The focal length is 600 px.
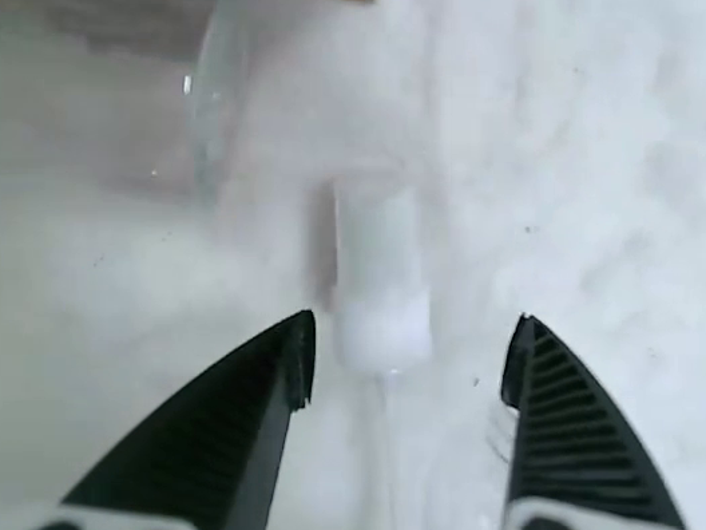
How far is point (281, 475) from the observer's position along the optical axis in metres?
0.171

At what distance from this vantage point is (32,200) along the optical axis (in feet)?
0.462

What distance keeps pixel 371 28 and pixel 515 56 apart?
3.0 centimetres

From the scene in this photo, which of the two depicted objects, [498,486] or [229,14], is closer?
[229,14]

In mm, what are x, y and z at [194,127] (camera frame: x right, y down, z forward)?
(-34, -30, 131)

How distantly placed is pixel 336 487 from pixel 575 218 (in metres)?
0.100

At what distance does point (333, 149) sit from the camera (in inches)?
5.17

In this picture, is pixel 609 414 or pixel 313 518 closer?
pixel 609 414

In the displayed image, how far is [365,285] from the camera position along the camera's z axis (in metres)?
0.143

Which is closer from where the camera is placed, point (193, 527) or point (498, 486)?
point (193, 527)

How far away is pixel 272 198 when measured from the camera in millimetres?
137

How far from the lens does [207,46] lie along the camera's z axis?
4.86 inches

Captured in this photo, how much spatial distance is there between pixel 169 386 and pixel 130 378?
1.0 centimetres

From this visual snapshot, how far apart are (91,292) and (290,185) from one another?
0.192 feet

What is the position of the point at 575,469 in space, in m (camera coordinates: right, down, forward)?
(0.033, 0.030, 0.089)

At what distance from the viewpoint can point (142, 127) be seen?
13.1 cm

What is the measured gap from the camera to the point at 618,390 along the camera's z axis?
155 millimetres

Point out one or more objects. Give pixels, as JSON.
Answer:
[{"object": "clear bottle", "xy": [217, 94]}]
